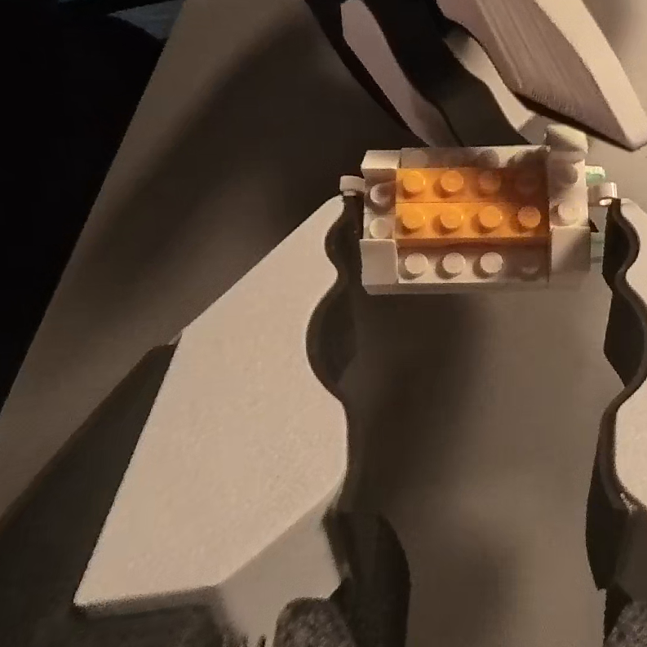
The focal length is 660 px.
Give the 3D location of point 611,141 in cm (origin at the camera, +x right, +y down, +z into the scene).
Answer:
(5.5, -3.4, 11.2)

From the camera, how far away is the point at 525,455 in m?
0.160

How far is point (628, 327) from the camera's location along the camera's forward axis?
0.311 feet

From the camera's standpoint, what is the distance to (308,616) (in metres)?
0.065

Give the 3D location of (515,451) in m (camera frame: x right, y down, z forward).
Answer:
(0.050, 0.032, 0.162)

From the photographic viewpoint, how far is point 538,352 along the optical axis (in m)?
0.168

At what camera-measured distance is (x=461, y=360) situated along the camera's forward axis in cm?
17.7

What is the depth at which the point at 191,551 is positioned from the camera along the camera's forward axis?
0.074 meters

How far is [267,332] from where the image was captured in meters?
0.101

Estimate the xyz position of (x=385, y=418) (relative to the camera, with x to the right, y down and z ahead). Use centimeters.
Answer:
(1.9, 2.5, 18.1)

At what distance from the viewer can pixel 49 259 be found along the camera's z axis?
0.937ft

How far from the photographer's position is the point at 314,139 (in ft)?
0.754
